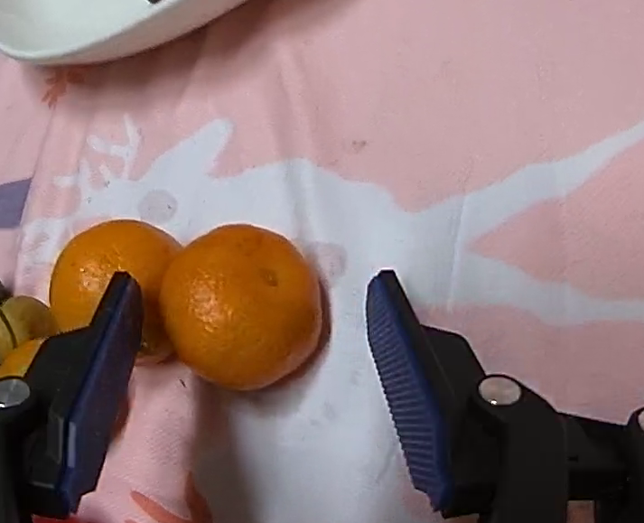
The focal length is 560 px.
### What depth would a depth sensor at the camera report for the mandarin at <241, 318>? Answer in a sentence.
The camera is separated from the mandarin at <241, 318> by 11 centimetres.

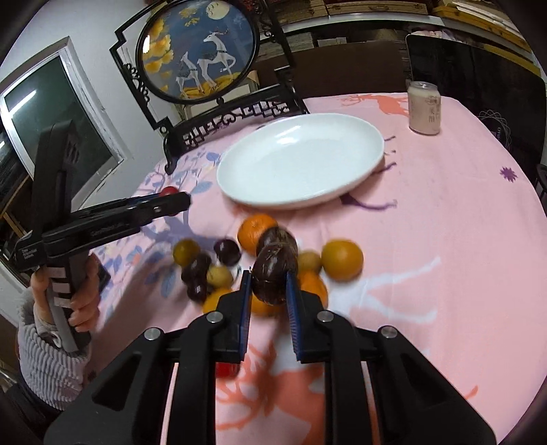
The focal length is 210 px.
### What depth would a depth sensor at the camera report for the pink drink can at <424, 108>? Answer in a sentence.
The camera is separated from the pink drink can at <424, 108> by 24 centimetres.

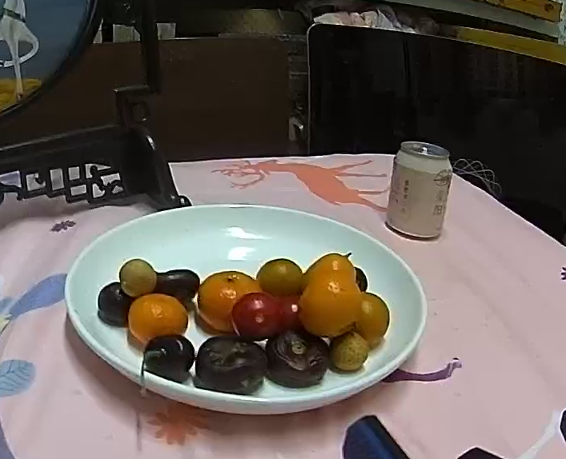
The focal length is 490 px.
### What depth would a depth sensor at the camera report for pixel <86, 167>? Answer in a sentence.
The camera is separated from pixel <86, 167> by 49 centimetres.

